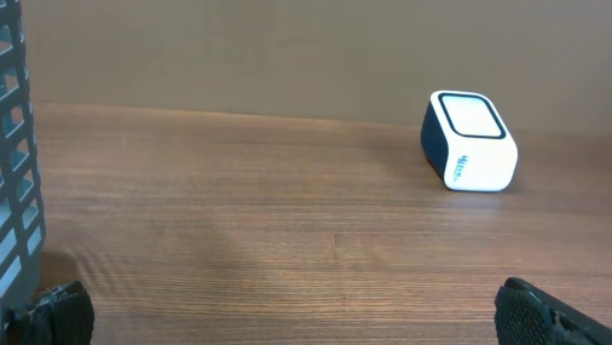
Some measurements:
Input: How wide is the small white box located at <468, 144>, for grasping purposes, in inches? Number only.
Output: 4.4
